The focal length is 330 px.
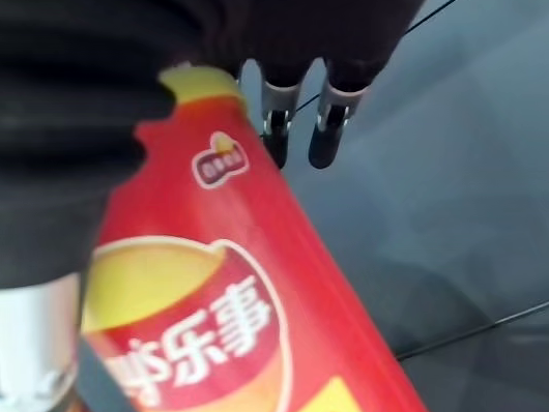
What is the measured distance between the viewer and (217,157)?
70 millimetres

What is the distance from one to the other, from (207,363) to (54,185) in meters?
0.050

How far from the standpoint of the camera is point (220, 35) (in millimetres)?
67

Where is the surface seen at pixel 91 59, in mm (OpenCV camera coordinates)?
(-24, -19, 42)

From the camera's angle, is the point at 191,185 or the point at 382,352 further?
the point at 382,352

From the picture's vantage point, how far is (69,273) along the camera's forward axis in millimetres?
57

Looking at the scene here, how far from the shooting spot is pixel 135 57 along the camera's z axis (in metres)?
0.046

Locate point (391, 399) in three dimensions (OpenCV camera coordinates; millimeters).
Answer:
(30, 51, 86)

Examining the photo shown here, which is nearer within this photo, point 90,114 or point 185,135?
point 90,114

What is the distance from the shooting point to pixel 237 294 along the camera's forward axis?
0.237ft

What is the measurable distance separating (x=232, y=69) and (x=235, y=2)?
34 millimetres

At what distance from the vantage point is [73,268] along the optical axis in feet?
0.186

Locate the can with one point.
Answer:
(242, 313)

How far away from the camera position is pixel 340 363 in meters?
0.080

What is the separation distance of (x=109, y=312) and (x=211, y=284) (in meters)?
0.024

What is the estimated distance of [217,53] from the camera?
0.073m

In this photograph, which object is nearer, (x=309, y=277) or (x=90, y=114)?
(x=90, y=114)
